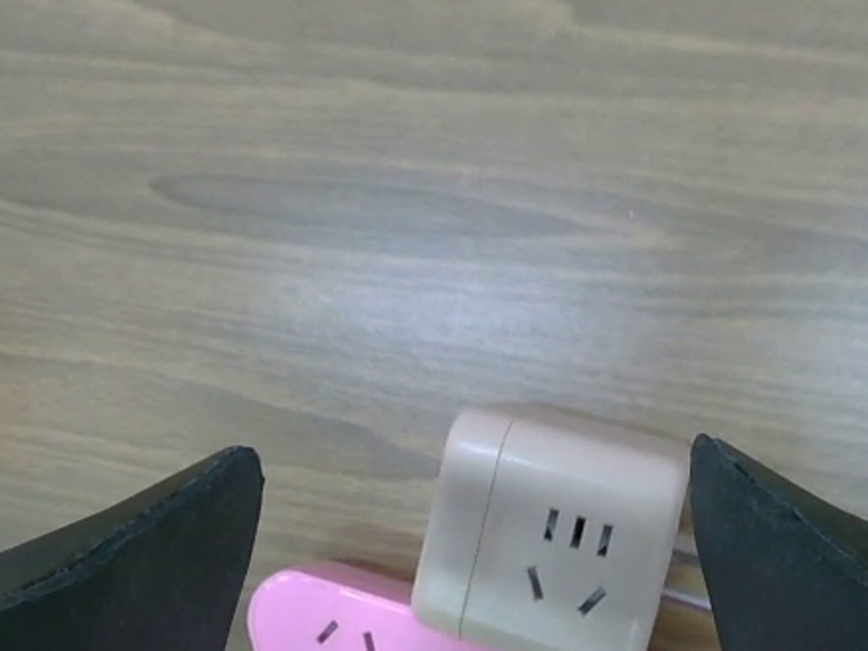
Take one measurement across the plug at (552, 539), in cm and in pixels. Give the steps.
Real size ≈ 5.7 cm
Opposite edges: (431, 509), (667, 569)
Size in the image = √((667 - 431)² + (569 - 509)²) = 244 px
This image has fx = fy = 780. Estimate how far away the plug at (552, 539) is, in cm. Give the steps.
Distance = focal length × real size / size in the image = 780 × 5.7 / 244 = 18.2 cm
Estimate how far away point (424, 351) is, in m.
0.25
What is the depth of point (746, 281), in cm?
22.4
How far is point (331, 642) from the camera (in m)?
0.22
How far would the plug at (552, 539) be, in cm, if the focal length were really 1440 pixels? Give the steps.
Distance = focal length × real size / size in the image = 1440 × 5.7 / 244 = 33.6 cm
